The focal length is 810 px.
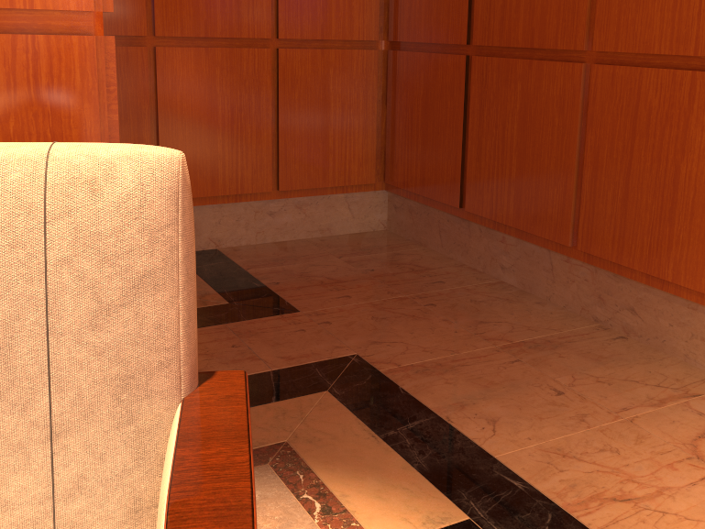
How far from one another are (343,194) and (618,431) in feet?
8.22

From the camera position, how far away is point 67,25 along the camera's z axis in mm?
1684

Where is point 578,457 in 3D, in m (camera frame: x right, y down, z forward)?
(0.63, 0.54, 2.28)

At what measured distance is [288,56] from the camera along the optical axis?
419 cm

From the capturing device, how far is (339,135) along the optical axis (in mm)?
4447

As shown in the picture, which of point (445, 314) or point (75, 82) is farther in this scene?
point (445, 314)

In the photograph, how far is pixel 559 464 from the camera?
224 cm

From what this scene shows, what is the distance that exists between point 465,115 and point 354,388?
1.76 m

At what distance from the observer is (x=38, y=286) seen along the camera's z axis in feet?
3.99

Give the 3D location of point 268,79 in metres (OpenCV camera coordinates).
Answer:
(-0.44, -0.96, 4.17)

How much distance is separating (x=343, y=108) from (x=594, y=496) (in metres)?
2.82

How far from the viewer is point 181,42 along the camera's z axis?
3950 millimetres

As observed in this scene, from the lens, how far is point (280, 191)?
4.40 m

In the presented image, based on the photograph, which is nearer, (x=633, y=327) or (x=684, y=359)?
(x=684, y=359)

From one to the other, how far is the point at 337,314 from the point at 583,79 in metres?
1.38

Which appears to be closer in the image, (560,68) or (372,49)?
(560,68)

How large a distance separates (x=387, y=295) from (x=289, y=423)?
49.1 inches

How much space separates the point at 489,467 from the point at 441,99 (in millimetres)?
2274

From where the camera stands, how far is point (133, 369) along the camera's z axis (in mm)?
1263

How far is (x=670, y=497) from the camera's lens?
209cm

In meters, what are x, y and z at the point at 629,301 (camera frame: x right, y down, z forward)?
(1.08, 0.14, 3.14)

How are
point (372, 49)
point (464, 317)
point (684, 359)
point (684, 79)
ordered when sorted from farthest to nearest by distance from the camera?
point (372, 49) → point (464, 317) → point (684, 359) → point (684, 79)

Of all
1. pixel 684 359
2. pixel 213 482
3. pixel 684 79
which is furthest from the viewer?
pixel 684 359
